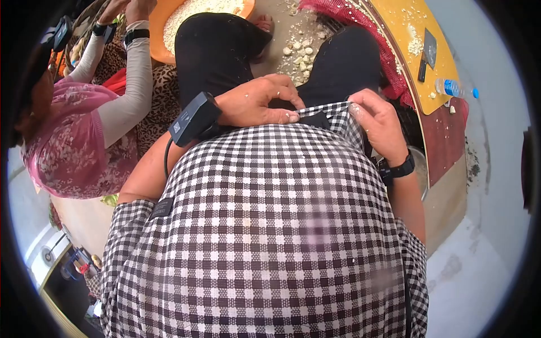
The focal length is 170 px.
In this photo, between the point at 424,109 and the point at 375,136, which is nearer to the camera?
the point at 375,136

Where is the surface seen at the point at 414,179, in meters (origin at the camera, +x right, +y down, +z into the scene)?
(1.007, 0.064, 0.898)

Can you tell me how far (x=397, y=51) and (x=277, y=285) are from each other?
2.393ft

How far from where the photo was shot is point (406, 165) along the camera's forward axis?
208 mm

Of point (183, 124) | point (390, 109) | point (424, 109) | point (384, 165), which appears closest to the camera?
point (183, 124)

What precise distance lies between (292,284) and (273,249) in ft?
0.104

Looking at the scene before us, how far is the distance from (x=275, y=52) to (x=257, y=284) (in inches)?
32.44

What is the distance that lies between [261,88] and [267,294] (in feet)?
0.763

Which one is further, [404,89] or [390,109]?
[404,89]

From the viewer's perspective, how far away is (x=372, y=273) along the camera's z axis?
0.364 feet

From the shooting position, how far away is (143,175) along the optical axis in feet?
0.701

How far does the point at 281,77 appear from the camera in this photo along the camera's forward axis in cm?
25.3

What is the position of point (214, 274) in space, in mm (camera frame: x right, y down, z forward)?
(-40, 76, 104)

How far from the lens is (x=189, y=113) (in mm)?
169

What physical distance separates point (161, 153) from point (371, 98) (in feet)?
1.056

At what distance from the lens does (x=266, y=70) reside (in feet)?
2.270

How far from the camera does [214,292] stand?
0.094 m

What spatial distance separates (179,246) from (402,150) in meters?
0.303

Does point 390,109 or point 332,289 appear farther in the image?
point 390,109

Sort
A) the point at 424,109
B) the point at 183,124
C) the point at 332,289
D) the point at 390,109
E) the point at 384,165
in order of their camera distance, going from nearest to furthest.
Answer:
the point at 332,289, the point at 183,124, the point at 390,109, the point at 384,165, the point at 424,109

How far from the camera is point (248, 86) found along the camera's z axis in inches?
8.56

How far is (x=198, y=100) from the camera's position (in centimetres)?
16.6

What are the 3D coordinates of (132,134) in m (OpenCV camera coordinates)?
(-0.391, -0.101, 0.365)
